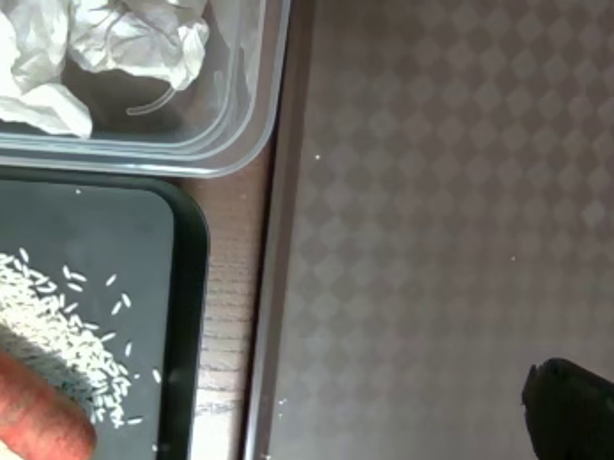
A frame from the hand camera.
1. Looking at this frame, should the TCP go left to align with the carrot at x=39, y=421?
Yes.
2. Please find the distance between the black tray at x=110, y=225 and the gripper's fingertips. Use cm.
16.5cm.
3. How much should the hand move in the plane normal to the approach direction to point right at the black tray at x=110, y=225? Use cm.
6.0cm left / 5.1cm down.
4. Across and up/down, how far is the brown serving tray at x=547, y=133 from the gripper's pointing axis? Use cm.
15.0cm right / 2.9cm down.
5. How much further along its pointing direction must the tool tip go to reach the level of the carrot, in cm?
9.1cm.
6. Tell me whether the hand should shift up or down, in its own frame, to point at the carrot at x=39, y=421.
Down.
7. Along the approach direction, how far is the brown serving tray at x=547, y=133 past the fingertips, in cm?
20.0cm.
